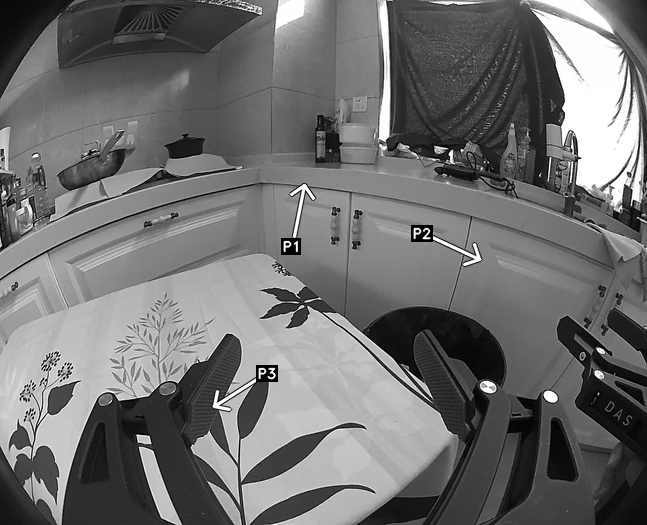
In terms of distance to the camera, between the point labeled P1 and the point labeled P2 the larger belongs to the point labeled P1.
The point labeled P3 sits 8 centimeters from the camera.
